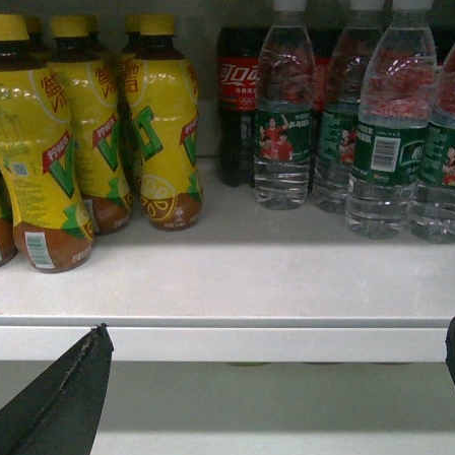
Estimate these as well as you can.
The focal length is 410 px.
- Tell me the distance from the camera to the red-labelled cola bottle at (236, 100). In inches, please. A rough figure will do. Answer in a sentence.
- It's roughly 19 inches from the lens.
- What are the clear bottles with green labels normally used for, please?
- Holding drinking water
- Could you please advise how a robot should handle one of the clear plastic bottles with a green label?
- Please grip it gently but firmly around the body and keep it upright, as the thin plastic can crumple if squeezed too hard.
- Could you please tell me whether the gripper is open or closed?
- The gripper is open, with its dark fingers spread apart at the two sides of the view.
